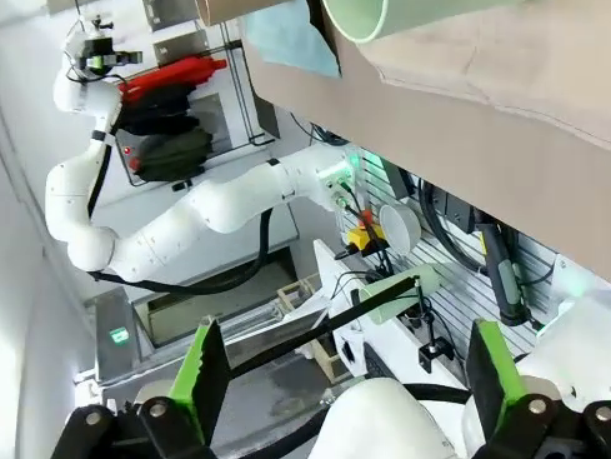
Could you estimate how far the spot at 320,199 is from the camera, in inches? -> 45.1 inches
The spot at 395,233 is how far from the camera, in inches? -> 37.3 inches
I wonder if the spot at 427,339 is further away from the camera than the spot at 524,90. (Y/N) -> Y
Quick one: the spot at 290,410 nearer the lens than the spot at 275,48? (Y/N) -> N
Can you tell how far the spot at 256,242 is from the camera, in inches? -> 188.2 inches
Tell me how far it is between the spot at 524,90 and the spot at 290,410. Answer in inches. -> 144.6 inches
